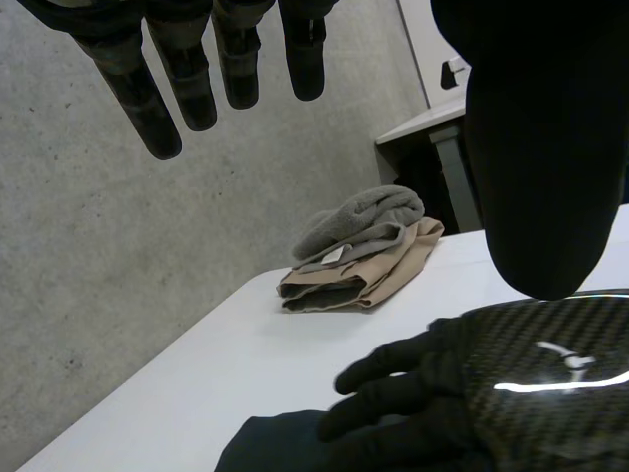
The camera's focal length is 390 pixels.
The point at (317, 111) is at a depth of 1.348 m.
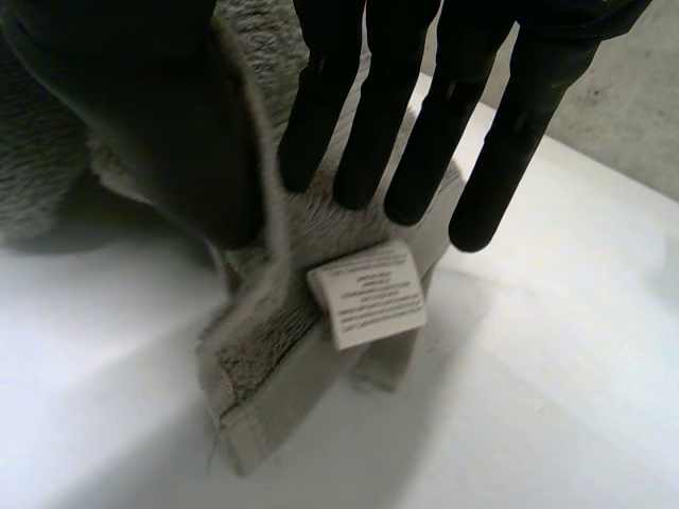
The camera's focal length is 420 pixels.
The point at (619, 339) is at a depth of 0.223 m.
